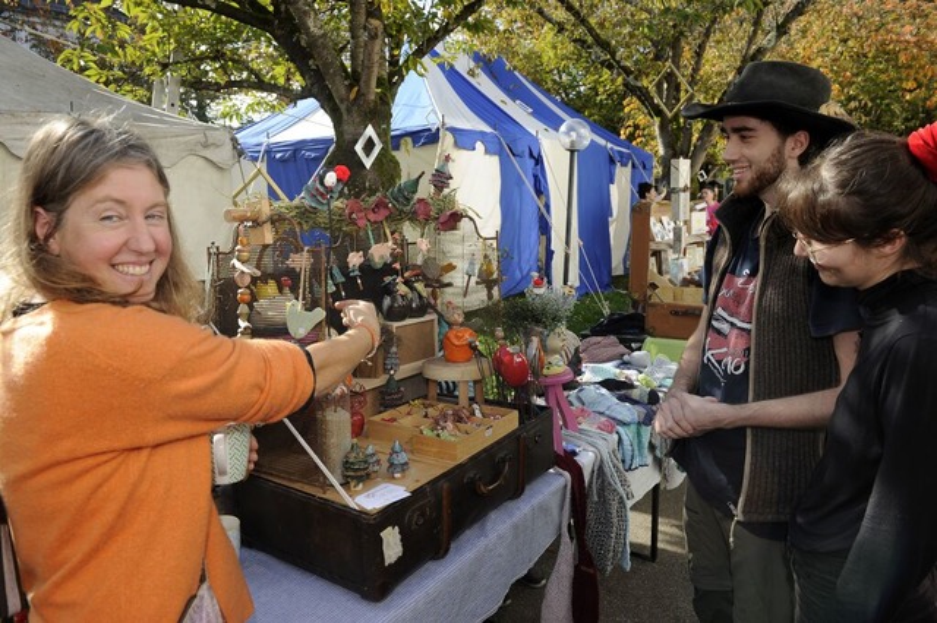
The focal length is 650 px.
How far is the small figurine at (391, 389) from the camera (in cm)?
195.7
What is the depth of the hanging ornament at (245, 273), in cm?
154.9
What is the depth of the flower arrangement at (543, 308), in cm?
225.4
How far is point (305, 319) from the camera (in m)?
1.455
